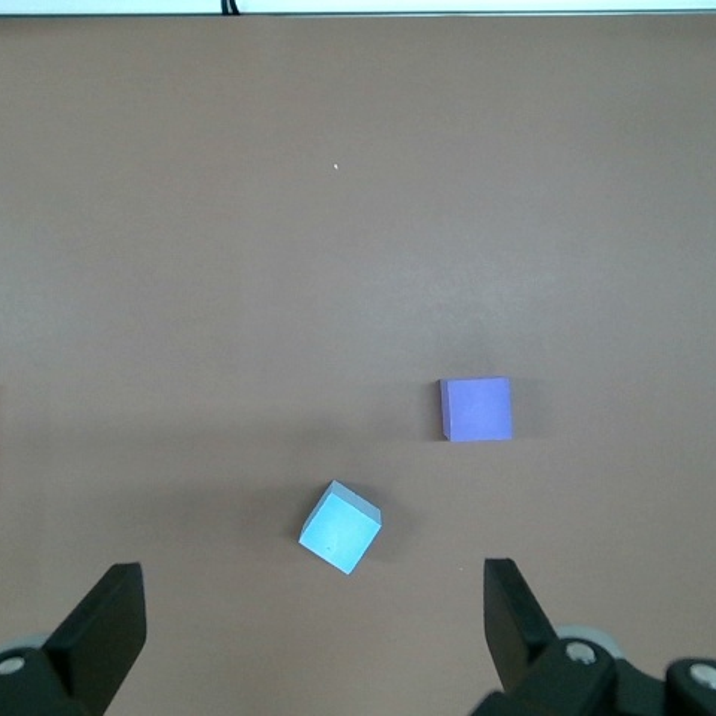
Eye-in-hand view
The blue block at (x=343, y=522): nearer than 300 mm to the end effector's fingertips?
No

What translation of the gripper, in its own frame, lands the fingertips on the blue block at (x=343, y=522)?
Right 6 mm / down 144 mm / forward 385 mm

